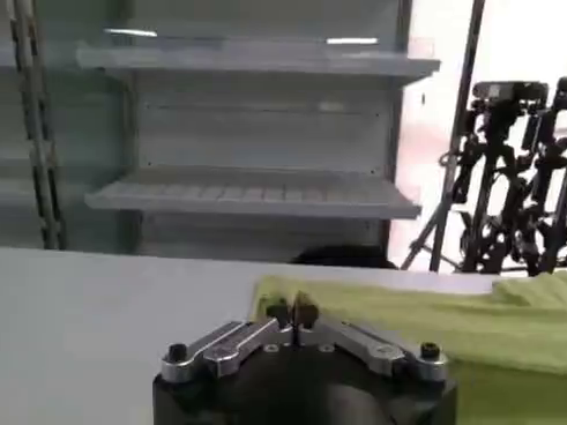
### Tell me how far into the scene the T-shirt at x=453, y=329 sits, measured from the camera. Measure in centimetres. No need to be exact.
38 cm

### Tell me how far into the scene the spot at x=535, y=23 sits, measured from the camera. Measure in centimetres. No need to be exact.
142 cm

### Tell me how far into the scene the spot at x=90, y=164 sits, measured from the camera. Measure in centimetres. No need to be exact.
107 cm

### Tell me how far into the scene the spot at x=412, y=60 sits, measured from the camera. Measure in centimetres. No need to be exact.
92 cm

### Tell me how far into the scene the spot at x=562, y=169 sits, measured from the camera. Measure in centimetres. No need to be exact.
119 cm

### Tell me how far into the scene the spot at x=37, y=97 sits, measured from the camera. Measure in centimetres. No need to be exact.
84 cm

